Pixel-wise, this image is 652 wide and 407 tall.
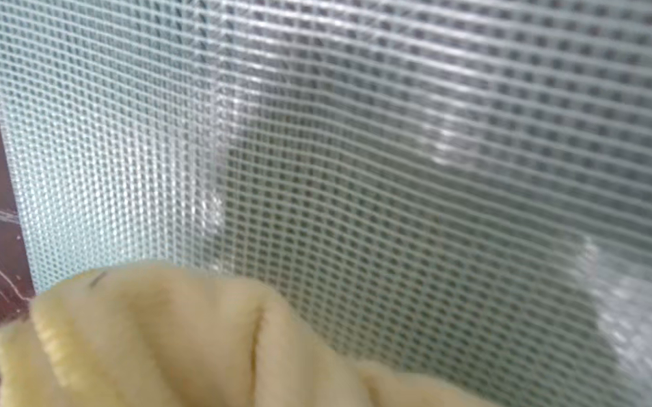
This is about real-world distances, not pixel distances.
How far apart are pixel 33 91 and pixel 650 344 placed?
17.7 centimetres

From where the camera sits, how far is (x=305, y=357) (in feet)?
0.26

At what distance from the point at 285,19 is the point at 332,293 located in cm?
6.5

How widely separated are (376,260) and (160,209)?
6.9 centimetres

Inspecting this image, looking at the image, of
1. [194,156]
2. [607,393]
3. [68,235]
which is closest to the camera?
[607,393]

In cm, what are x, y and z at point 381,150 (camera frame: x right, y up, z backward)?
(1.2, 1.1, -10.2)

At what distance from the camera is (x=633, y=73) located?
0.257 ft

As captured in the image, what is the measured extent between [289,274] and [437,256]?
1.67 inches

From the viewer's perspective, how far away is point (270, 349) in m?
0.08

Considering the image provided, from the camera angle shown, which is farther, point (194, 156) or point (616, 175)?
point (194, 156)

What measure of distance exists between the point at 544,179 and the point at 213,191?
8.2 cm

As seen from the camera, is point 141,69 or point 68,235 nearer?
point 141,69

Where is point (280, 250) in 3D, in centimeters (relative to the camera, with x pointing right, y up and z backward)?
(-1.3, -1.2, -12.6)

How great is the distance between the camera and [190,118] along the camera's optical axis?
0.12 m

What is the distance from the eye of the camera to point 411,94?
0.09 metres

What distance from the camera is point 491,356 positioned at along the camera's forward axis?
111 millimetres

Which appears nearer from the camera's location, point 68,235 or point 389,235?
point 389,235

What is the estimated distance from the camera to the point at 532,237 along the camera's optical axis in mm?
96

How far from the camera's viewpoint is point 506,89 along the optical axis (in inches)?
3.42

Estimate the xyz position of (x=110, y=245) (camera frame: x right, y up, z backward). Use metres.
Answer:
(-0.076, -0.014, -0.158)

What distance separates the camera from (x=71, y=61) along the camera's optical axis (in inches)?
5.20

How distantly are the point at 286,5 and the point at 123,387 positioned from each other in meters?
0.08

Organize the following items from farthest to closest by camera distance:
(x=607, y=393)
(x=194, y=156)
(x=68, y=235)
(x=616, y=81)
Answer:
1. (x=68, y=235)
2. (x=194, y=156)
3. (x=607, y=393)
4. (x=616, y=81)
